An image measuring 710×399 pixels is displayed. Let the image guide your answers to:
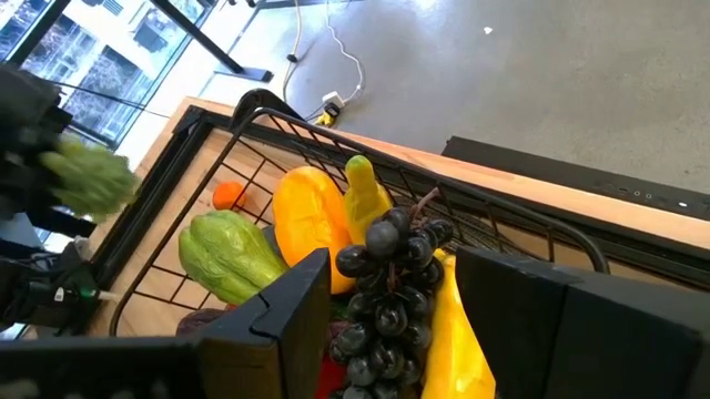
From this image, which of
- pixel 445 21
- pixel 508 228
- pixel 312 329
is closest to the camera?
pixel 312 329

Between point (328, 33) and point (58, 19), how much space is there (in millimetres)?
2034

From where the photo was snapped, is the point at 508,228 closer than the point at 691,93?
Yes

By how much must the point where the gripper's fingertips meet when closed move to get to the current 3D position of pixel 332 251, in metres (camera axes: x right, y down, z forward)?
(-0.031, 0.017, 0.139)

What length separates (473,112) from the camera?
4.583ft

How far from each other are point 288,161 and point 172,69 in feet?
11.038

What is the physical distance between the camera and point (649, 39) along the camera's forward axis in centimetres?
116.8

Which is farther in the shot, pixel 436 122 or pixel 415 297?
pixel 436 122

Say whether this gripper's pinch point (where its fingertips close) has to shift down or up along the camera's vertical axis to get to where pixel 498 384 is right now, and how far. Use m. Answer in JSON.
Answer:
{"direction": "down", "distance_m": 0.023}

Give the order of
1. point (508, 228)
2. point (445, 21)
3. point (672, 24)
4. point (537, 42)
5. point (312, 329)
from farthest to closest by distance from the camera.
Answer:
point (445, 21), point (537, 42), point (672, 24), point (508, 228), point (312, 329)

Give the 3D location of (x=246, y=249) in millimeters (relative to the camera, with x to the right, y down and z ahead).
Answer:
(-85, 37, 264)

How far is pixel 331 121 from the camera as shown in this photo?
1.787m

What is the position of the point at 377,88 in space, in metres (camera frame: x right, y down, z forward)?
(0.075, -0.544, 1.743)

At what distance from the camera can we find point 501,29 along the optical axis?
4.949ft

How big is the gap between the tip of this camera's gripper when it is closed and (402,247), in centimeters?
8.0

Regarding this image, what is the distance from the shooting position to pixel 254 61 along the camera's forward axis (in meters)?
2.530

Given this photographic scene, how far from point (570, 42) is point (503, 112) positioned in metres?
0.354

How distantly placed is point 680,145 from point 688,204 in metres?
0.642

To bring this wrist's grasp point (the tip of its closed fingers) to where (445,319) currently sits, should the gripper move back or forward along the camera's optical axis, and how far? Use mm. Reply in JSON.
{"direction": "forward", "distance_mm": 89}

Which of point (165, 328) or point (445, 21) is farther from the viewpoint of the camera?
point (445, 21)

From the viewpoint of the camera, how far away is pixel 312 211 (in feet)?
0.851

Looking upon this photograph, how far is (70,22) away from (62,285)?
9.976ft

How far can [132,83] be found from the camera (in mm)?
3068

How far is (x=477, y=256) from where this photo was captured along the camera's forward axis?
0.305 ft

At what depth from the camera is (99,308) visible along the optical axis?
0.545 metres

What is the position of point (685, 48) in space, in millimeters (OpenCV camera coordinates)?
(992, -468, 1097)

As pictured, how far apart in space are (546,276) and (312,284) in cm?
4.7
